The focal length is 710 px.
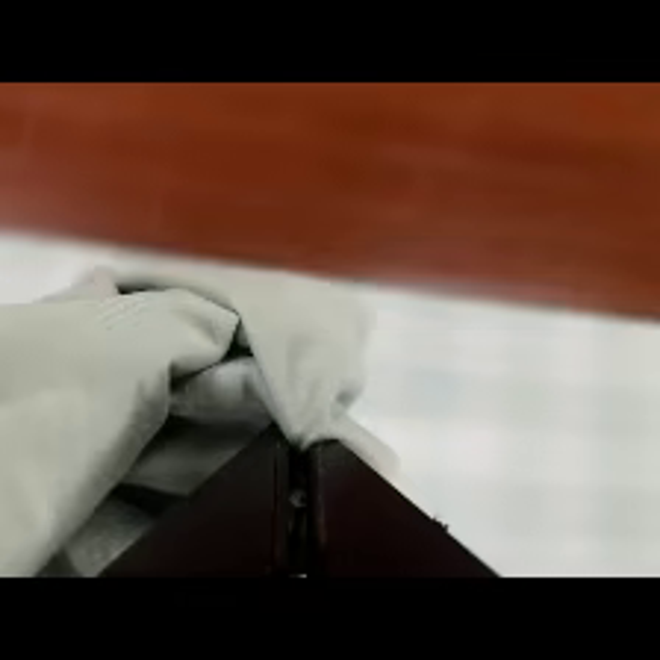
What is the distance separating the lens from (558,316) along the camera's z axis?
22.10 inches

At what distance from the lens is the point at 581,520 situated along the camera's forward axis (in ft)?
1.697

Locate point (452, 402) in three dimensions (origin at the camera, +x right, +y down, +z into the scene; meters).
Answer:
(0.107, 0.045, 0.521)

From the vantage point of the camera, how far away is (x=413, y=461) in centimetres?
50.7

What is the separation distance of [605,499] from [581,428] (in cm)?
5.4

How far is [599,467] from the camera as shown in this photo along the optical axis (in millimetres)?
529

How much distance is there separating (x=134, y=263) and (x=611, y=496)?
1.269 ft

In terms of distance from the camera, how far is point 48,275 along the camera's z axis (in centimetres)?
48.1

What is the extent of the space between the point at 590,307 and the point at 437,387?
0.144 meters

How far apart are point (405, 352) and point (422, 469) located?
0.086 metres

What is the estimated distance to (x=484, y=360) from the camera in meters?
0.530

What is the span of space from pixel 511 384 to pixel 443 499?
0.334ft

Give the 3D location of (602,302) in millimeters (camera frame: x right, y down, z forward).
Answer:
(228, -31, 547)

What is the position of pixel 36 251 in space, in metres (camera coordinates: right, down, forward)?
(-0.185, -0.061, 0.483)

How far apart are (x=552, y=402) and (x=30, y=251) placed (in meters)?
0.393

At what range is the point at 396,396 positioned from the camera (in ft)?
1.689

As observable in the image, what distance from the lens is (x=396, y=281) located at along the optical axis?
1.775 ft

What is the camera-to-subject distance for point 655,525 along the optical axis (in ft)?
1.721
